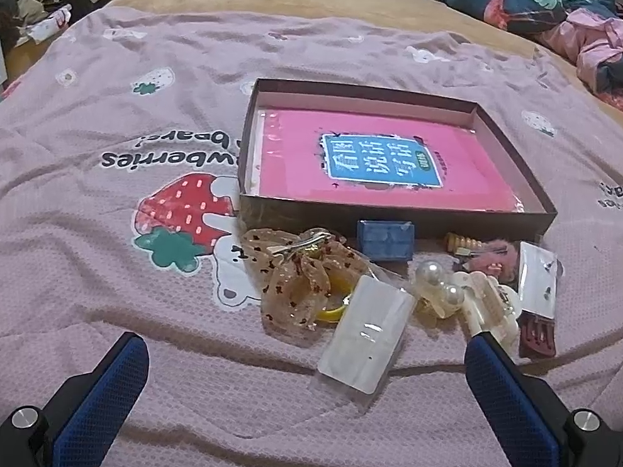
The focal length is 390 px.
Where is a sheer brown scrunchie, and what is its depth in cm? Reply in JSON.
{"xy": [297, 277], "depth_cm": 25.1}
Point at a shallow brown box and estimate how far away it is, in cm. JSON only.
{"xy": [512, 163], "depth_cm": 40.5}
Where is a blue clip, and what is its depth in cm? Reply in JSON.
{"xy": [384, 240], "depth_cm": 29.2}
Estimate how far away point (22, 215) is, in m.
0.30
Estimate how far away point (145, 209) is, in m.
0.32
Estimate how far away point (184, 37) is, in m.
0.61
